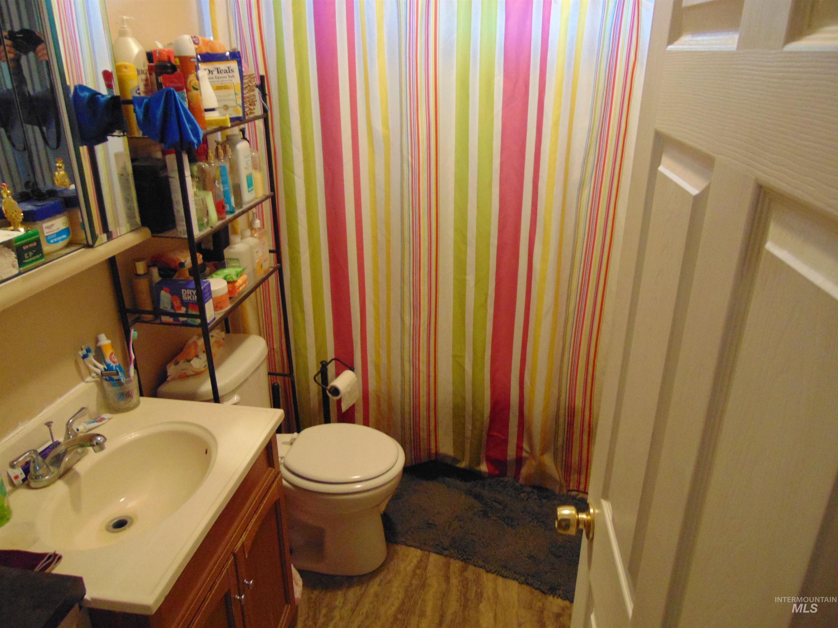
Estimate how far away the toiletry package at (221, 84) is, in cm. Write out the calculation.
Opposite edges: (226, 51), (233, 121)
Actual span ≈ 20.3 cm
Apparent span = sqrt((233 - 226)^2 + (121 - 51)^2) = 70 px
Focal length ≈ 600 px
Distance = focal length * actual span / apparent span = 600 * 20.3 / 70 = 174.0 cm
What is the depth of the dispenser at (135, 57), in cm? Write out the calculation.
Opposite edges: (121, 15), (140, 94)
Actual span ≈ 19.9 cm
Apparent span = sqrt((140 - 121)^2 + (94 - 15)^2) = 81 px
Distance = focal length * actual span / apparent span = 600 * 19.9 / 81 = 147.4 cm
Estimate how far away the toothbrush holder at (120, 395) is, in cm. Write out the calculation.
Opposite edges: (128, 377), (128, 411)
Actual span ≈ 9.1 cm
Apparent span = 411 - 377 = 34 px
Distance = focal length * actual span / apparent span = 600 * 9.1 / 34 = 160.6 cm
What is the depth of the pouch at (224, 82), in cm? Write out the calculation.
Opposite edges: (228, 51), (232, 120)
Actual span ≈ 20.1 cm
Apparent span = sqrt((232 - 228)^2 + (120 - 51)^2) = 69 px
Distance = focal length * actual span / apparent span = 600 * 20.1 / 69 = 174.8 cm
